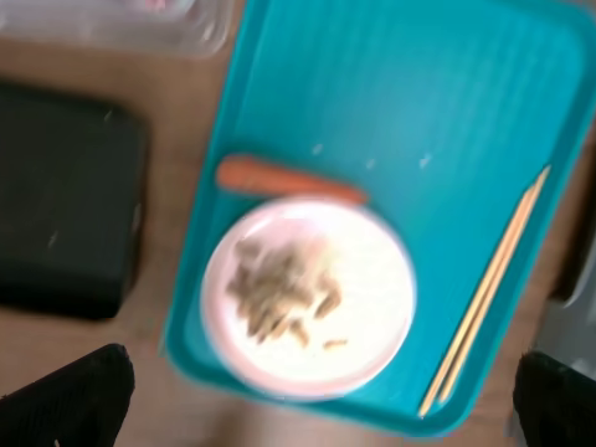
What distance separates the carrot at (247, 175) from the camera? Answer in a sentence.
Answer: As far as I can tell, the carrot is 327 millimeters from the camera.
Lateral offset direction of the carrot relative to the TCP: left or right? Answer in a sentence.
Answer: Horizontally, the carrot is offset from the gripper to the left.
